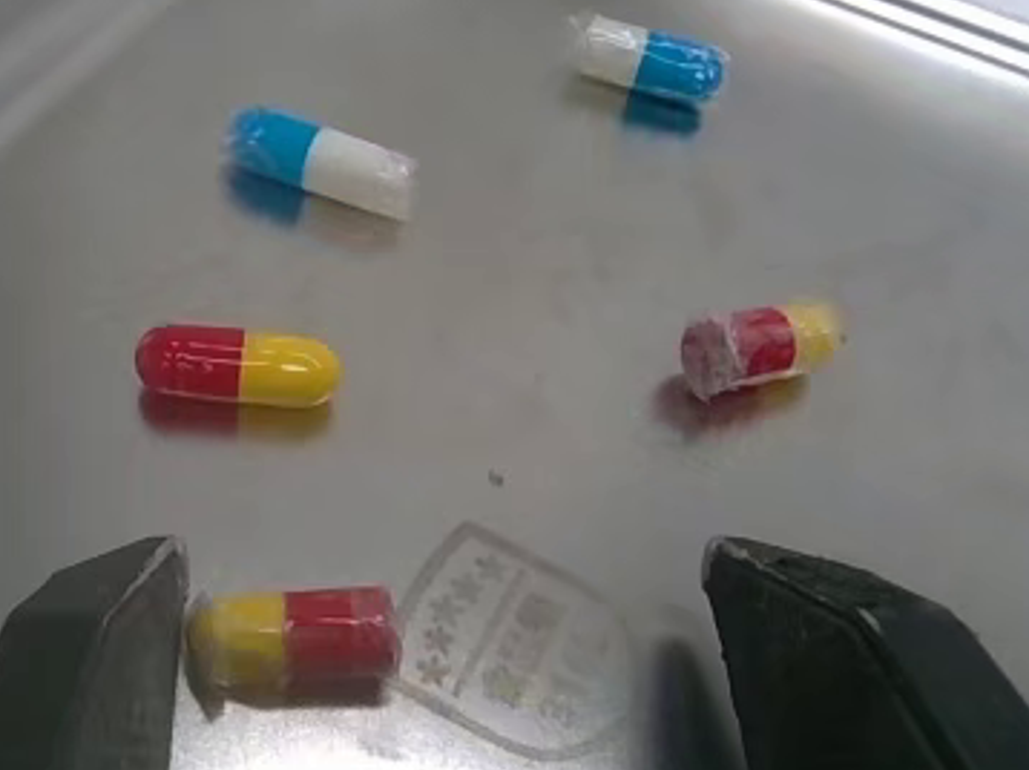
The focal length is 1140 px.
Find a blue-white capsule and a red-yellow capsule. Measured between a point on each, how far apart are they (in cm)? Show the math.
Blue-white capsule: at (628, 56), depth ≈ 14.8 cm
Red-yellow capsule: at (194, 363), depth ≈ 11.1 cm
Difference across the image ≈ 6.8 cm
Depth difference = 14.8 - 11.1 = 3.7 cm
Distance = √(difference across the image² + depth difference²) = √(6.8² + 3.7²) = 7.7 cm
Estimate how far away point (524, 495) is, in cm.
11.3
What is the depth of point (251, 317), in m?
0.12
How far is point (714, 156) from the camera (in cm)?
14.5
